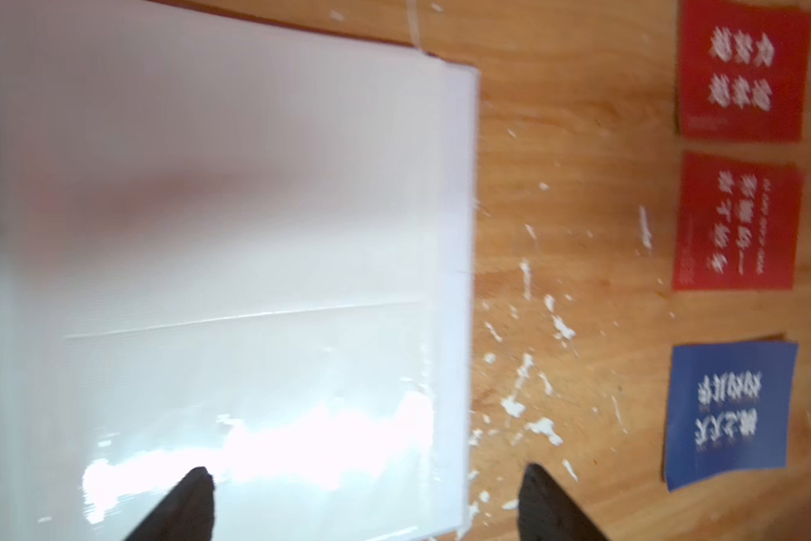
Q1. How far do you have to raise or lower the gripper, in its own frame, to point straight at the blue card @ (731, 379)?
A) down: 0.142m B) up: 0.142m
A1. A)

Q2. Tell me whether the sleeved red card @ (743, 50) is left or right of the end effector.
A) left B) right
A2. B)

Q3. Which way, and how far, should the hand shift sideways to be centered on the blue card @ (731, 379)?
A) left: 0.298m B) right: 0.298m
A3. B)

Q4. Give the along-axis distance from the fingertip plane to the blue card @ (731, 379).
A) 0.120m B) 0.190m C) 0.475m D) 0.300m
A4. B)

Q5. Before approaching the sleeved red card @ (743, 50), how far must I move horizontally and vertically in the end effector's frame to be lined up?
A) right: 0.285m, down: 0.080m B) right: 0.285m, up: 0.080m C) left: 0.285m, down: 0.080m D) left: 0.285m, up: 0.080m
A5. B)

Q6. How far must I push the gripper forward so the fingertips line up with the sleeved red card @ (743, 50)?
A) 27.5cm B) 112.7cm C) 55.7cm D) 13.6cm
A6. A)

